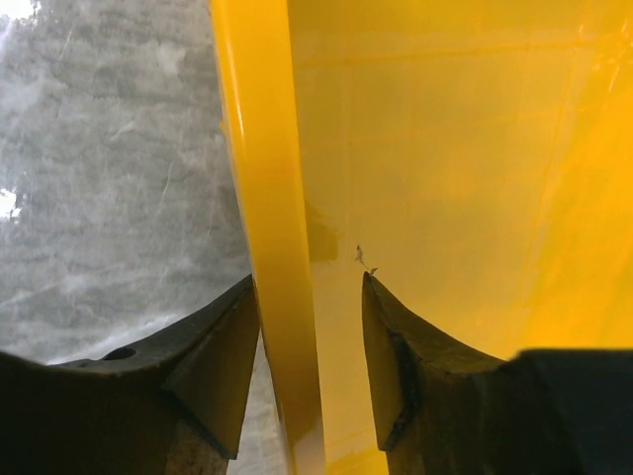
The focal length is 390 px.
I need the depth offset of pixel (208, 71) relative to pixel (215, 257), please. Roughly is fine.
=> -3 centimeters
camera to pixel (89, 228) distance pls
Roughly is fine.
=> 12 centimeters
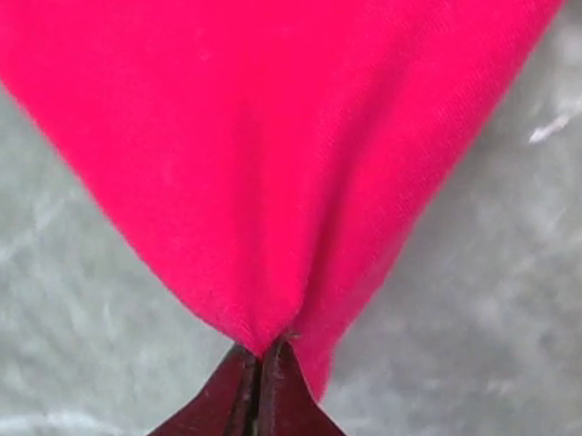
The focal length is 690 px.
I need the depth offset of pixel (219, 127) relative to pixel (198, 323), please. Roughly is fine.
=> -4 centimeters
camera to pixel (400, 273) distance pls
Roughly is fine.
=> 19 centimeters
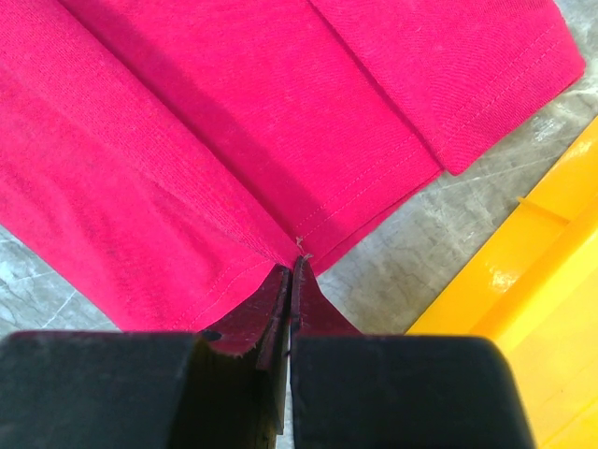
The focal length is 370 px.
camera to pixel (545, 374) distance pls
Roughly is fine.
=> 22 centimeters
